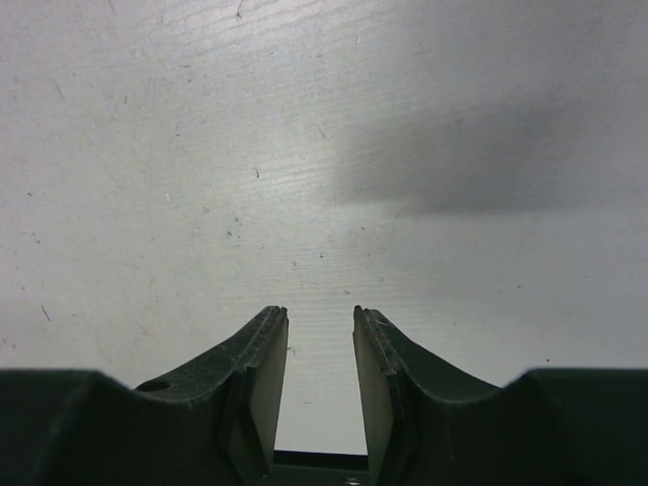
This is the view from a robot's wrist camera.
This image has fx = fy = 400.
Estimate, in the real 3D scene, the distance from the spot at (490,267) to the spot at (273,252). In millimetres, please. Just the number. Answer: 112
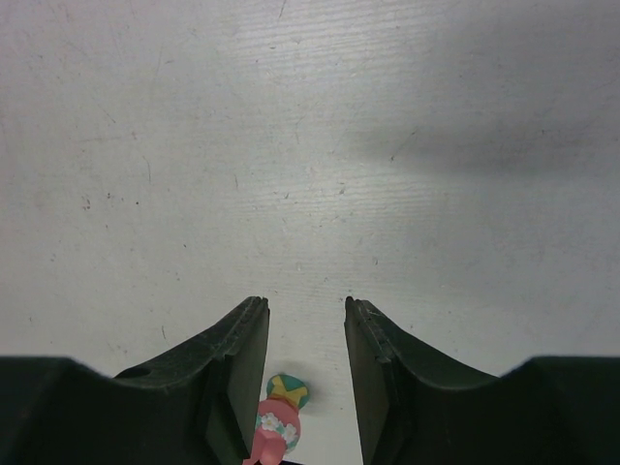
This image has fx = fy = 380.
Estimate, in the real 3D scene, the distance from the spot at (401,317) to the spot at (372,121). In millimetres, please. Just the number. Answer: 133
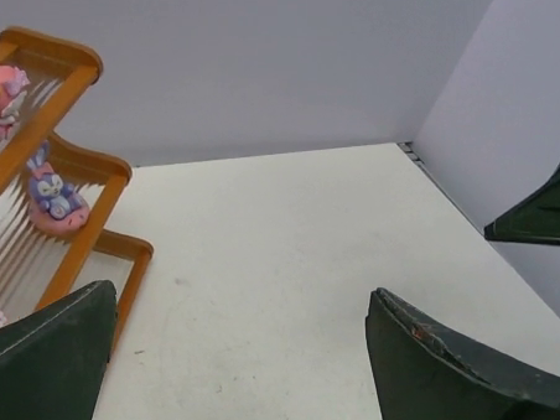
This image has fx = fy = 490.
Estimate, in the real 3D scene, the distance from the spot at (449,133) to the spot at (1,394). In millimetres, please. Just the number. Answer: 1163
